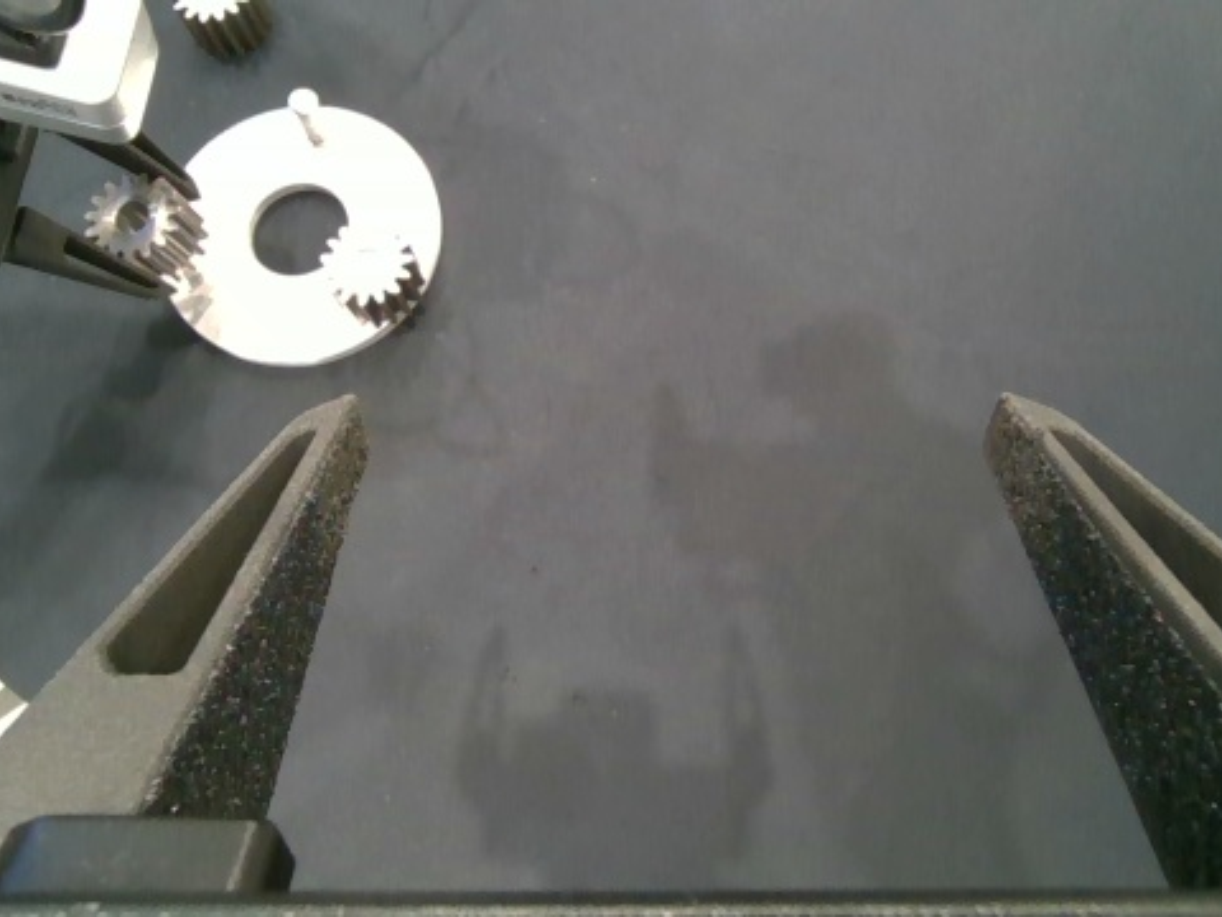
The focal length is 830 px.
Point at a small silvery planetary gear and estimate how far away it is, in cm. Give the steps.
Location: (143, 217)
Edges: (131, 260), (165, 180)
Size in the image = sqrt((165 - 131)^2 + (260 - 180)^2) = 87 px
Actual size ≈ 3.7 cm
Depth = focal length * actual size / size in the image = 830 * 3.7 / 87 = 35.3 cm
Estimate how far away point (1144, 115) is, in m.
0.42
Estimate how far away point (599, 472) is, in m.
0.38
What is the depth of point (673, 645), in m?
0.36
